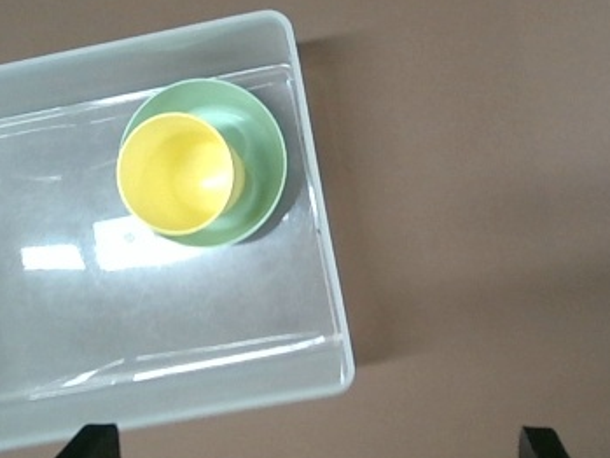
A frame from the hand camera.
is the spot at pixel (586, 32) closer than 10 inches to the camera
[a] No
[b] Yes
[a]
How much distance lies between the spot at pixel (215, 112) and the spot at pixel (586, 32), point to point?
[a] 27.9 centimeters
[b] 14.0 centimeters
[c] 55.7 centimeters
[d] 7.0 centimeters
[a]
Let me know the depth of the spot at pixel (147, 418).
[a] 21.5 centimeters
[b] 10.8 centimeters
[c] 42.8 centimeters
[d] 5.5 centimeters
[c]
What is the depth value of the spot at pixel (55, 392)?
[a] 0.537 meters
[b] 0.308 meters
[a]
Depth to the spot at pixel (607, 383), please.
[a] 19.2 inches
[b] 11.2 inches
[a]
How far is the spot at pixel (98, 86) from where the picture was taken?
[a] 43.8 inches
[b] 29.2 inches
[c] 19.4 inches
[c]
